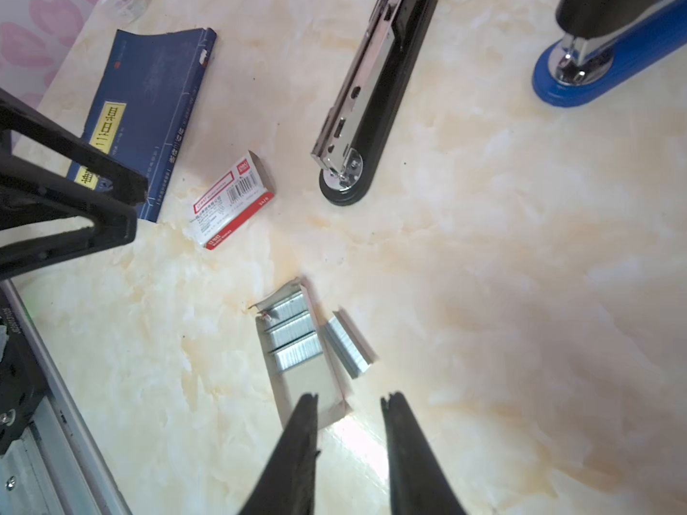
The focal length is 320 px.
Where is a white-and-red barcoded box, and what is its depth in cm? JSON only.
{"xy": [241, 192], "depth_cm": 24.2}
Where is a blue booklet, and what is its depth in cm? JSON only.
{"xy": [154, 70], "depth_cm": 33.2}
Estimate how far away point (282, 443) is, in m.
0.073
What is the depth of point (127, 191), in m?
0.175
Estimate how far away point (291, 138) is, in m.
0.250
